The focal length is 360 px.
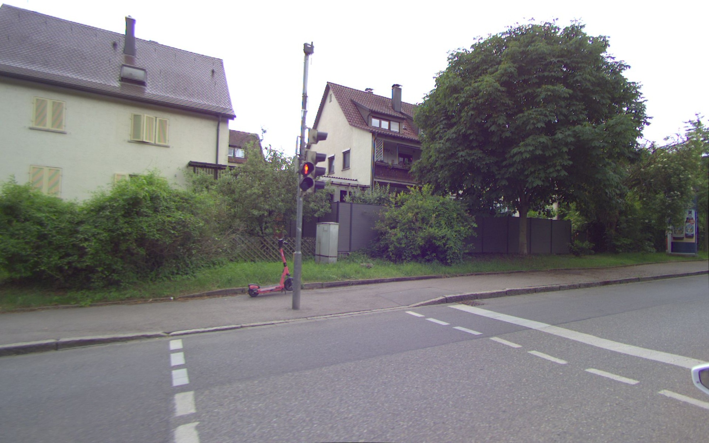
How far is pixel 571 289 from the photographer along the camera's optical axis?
32.6 ft

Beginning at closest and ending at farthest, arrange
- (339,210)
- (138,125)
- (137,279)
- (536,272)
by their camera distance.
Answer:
(137,279), (536,272), (339,210), (138,125)

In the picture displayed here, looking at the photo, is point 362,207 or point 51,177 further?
point 51,177

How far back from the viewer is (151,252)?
885cm

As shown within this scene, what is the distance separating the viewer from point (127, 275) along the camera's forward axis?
25.6 feet

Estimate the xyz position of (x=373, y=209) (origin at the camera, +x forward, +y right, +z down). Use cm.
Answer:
(1443, 66, -55)

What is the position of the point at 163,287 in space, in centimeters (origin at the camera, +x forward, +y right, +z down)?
(801, -427, 133)

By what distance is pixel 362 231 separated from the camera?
14.5 m

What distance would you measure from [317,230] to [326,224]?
800mm

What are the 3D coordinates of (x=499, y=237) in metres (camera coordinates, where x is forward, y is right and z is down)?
(18.49, 7.22, 0.65)

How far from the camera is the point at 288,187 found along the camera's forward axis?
48.1ft

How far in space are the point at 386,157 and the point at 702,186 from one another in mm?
20343

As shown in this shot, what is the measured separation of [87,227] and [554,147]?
13765mm

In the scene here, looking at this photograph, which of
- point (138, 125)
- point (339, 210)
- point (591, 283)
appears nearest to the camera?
point (591, 283)

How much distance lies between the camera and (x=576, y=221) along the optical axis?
20.8 metres

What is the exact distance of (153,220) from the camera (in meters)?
7.87

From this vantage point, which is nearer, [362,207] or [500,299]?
[500,299]

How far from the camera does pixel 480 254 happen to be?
623 inches

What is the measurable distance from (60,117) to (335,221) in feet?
45.9

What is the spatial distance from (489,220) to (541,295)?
31.5ft

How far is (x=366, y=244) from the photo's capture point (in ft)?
47.6

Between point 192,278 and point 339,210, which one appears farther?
point 339,210

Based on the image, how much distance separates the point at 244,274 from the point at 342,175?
17186mm
